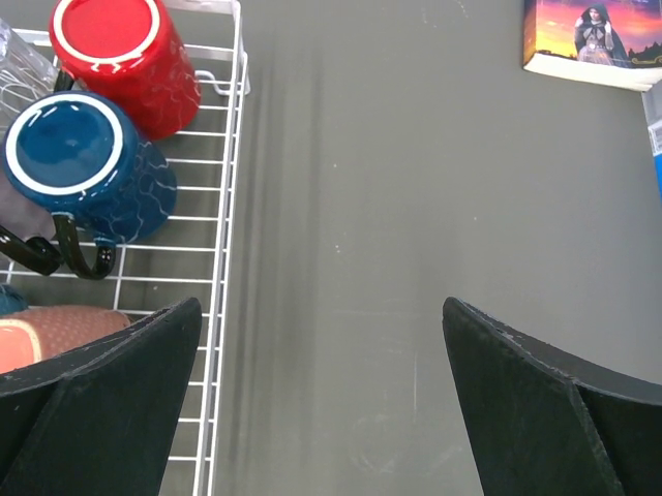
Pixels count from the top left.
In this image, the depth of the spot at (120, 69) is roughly 27.3 cm.
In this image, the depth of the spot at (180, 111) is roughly 34.2 cm.
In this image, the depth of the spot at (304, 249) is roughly 38.2 cm.
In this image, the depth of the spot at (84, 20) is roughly 27.7 cm.
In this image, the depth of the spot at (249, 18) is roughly 44.3 cm.
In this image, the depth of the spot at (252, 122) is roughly 41.2 cm.
